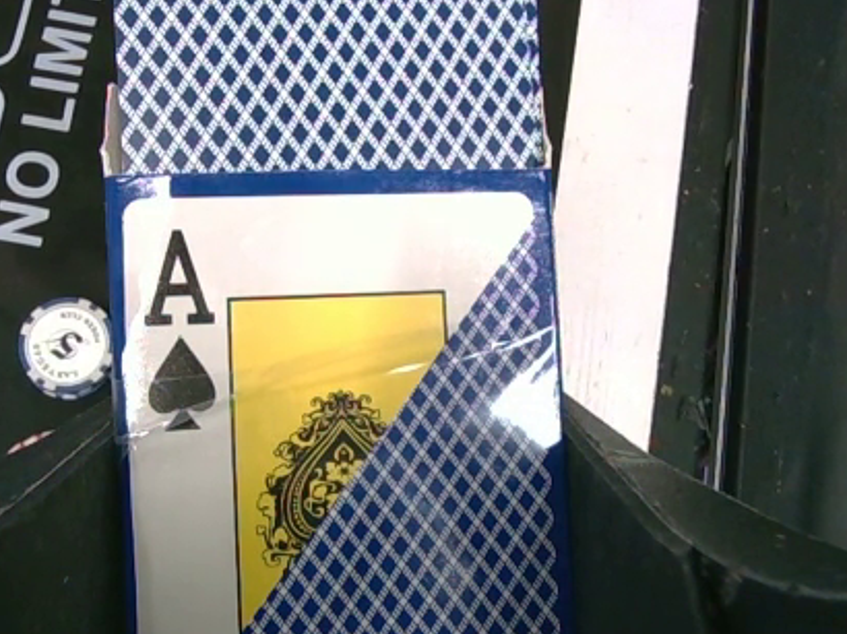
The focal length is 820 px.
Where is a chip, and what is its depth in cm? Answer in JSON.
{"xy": [65, 350], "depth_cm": 33.6}
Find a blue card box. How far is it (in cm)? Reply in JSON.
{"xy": [346, 529], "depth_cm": 11.4}
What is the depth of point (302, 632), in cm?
11.2
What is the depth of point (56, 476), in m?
0.10
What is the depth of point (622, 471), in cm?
10.0
